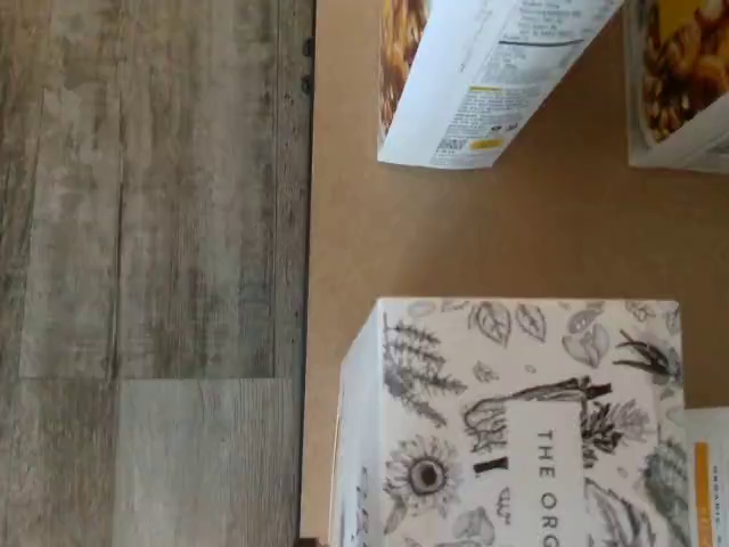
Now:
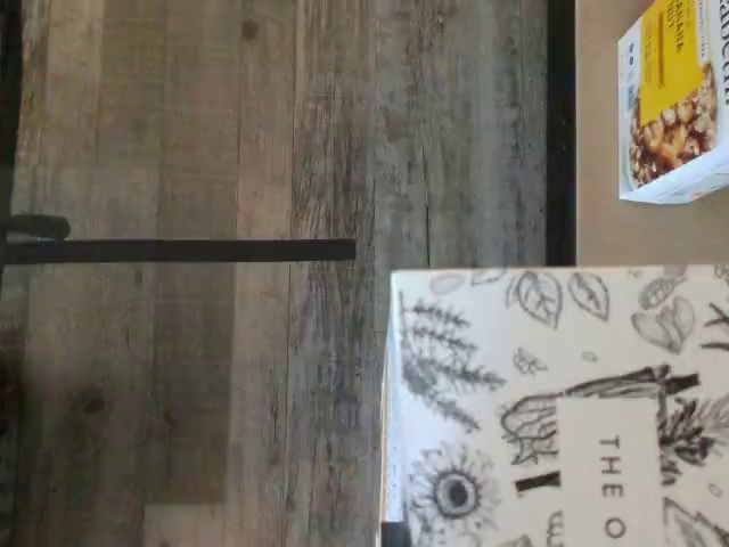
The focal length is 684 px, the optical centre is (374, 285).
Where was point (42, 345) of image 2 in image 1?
out of view
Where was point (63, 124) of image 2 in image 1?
out of view
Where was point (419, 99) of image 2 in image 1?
[119, 26]
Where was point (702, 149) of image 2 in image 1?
[420, 25]
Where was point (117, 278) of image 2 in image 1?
out of view
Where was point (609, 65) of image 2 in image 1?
out of view
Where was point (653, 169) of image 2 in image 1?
[392, 94]
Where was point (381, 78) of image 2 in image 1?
out of view
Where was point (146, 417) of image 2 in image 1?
out of view
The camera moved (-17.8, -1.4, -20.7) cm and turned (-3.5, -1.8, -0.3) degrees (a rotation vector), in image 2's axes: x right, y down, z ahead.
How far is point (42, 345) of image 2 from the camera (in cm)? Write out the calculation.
In image 1: out of view, so can't triangulate
Estimated depth ≈ 56.3 cm
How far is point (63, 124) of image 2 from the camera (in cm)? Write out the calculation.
In image 1: out of view, so can't triangulate
Estimated depth ≈ 58.7 cm
